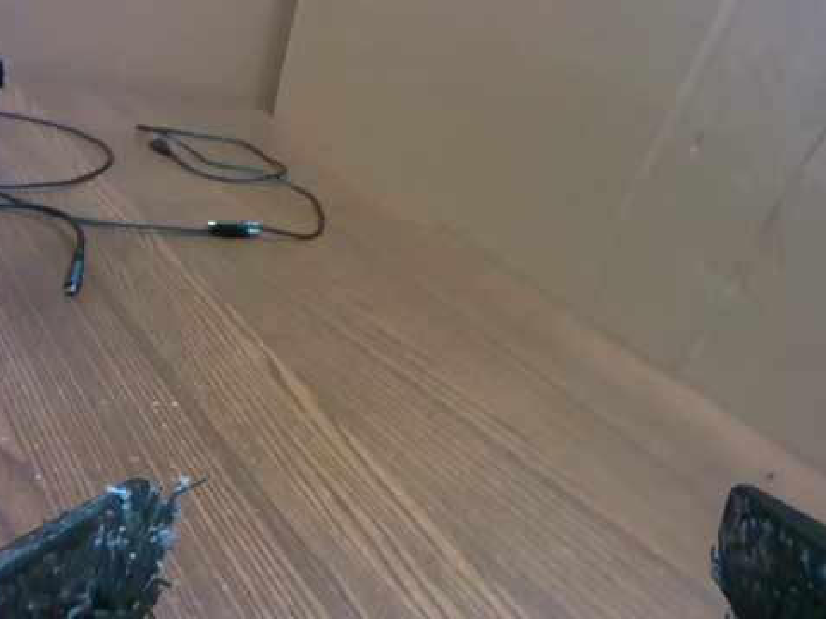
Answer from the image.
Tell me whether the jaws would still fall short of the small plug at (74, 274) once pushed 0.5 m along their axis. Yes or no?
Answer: No.
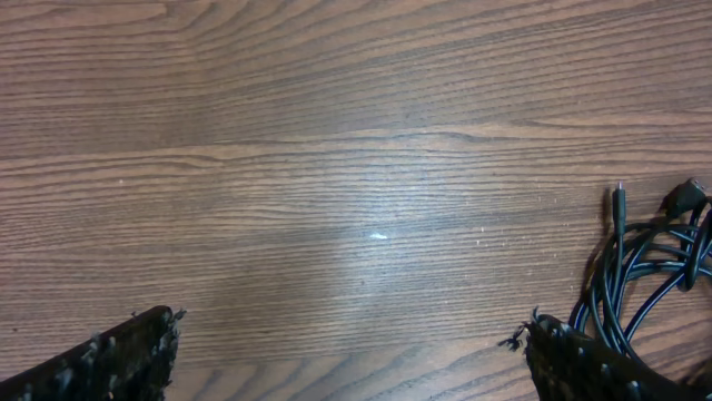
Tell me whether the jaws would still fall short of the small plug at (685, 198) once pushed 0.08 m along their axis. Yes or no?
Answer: Yes.
